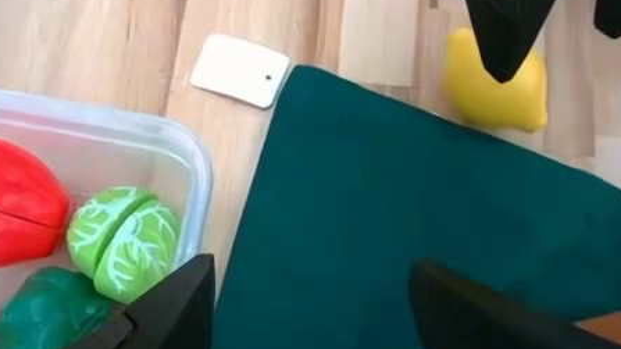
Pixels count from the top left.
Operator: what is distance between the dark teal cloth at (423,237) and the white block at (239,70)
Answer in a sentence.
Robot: The 3D distance between the dark teal cloth at (423,237) and the white block at (239,70) comes to 0.135 meters.
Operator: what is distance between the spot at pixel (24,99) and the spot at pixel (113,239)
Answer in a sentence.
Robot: The 3D distance between the spot at pixel (24,99) and the spot at pixel (113,239) comes to 0.067 meters.
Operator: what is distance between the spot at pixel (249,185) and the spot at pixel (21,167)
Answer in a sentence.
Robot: The 3D distance between the spot at pixel (249,185) and the spot at pixel (21,167) comes to 0.109 meters.
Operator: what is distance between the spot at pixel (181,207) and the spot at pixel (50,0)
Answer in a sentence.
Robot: The 3D distance between the spot at pixel (181,207) and the spot at pixel (50,0) comes to 0.158 meters.
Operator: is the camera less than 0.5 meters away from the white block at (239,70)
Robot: yes
